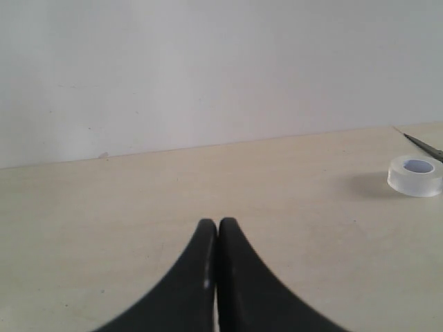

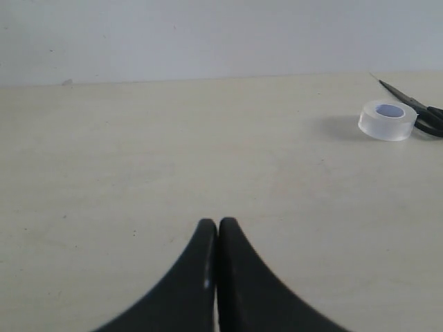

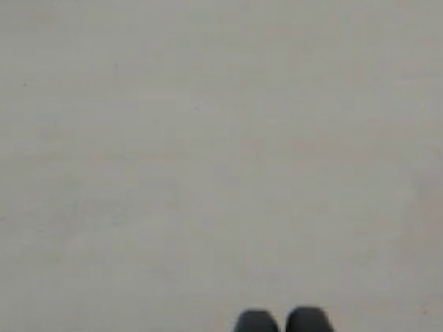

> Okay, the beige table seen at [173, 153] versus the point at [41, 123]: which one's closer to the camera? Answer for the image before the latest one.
The beige table seen at [173, 153].
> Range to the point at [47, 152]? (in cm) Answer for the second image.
46cm.
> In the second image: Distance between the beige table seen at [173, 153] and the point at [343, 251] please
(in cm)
24cm.
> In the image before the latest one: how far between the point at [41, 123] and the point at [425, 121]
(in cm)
57cm.
